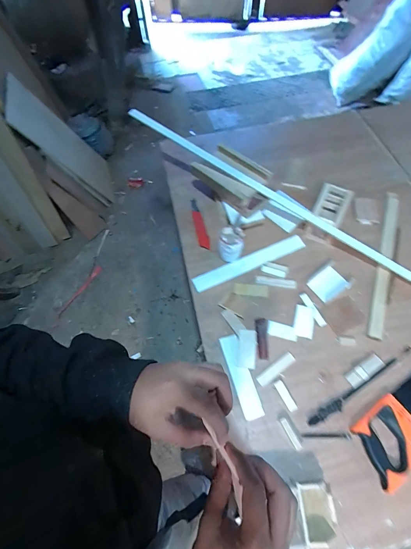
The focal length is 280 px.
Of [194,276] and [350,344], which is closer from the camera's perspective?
[350,344]

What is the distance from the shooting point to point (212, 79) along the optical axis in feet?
8.107

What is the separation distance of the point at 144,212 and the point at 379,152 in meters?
1.313

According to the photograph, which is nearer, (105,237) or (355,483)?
(355,483)

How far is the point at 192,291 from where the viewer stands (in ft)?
2.547

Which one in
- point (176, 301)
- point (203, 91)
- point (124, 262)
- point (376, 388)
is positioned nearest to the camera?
point (376, 388)

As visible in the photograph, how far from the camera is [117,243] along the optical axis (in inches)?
68.87

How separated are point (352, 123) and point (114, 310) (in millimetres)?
1402

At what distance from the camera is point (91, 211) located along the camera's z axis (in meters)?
1.767

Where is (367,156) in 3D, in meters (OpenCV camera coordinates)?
(0.582, -0.423, 1.024)

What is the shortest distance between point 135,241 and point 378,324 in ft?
4.620

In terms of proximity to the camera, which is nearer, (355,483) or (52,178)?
(355,483)

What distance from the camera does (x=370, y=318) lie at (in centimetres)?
70.5

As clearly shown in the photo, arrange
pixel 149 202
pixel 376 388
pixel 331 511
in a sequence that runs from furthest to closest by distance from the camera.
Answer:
pixel 149 202 > pixel 376 388 > pixel 331 511

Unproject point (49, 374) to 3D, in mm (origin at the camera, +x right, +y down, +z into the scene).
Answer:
(-184, 118, 335)

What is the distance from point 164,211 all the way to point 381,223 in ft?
4.347

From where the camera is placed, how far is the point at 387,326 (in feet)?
2.336

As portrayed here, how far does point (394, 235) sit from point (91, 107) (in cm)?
224.6

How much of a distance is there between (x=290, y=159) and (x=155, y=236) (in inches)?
40.59

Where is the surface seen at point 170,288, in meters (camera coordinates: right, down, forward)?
(-0.197, 0.080, 1.606)

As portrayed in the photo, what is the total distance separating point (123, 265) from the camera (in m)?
1.700

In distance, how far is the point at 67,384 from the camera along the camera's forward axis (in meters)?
0.324

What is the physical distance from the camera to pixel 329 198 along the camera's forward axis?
0.819 meters
